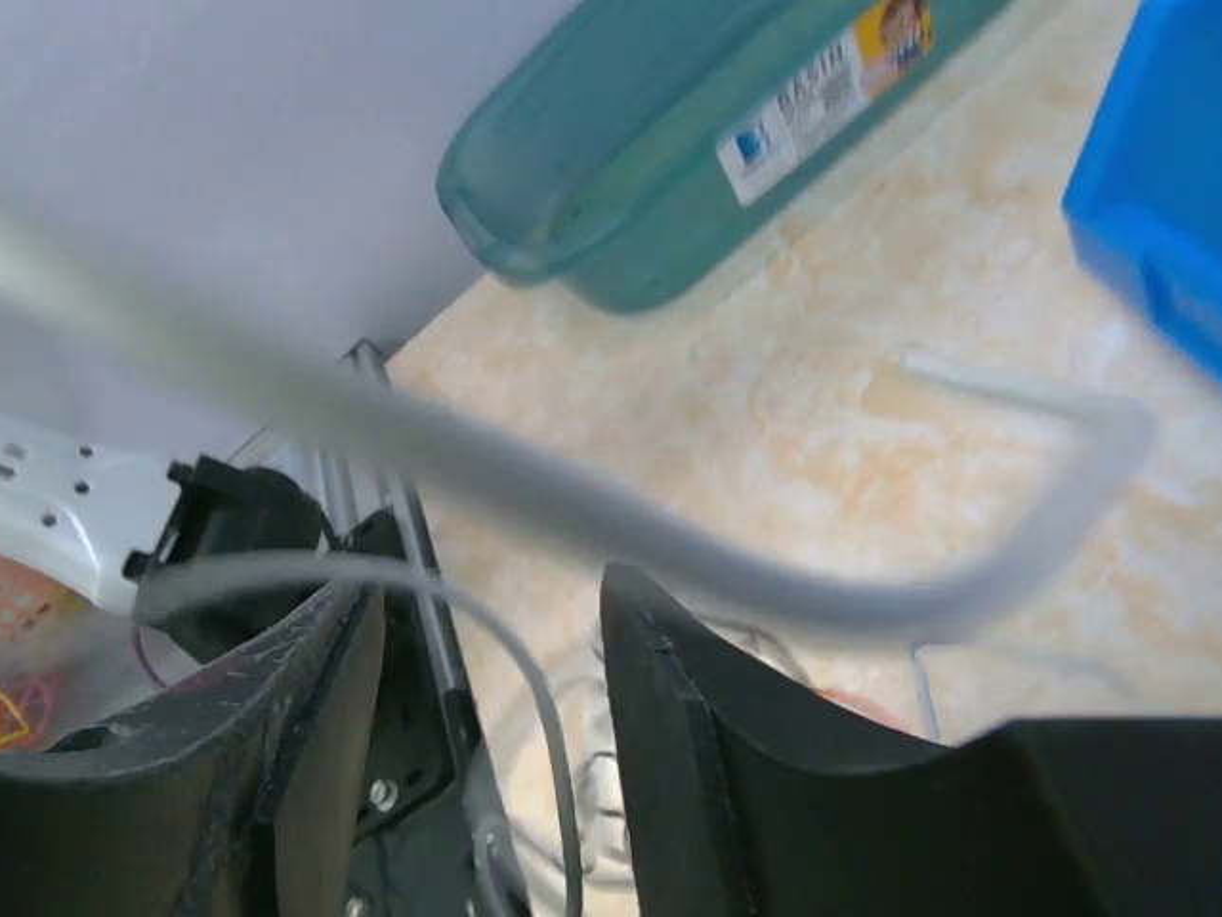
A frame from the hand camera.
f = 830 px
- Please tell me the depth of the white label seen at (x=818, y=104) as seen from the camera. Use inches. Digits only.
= 16.2
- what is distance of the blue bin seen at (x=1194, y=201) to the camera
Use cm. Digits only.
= 27.8
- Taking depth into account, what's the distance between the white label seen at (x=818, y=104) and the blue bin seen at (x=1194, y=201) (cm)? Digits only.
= 17.9
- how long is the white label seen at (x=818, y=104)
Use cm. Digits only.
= 8.3
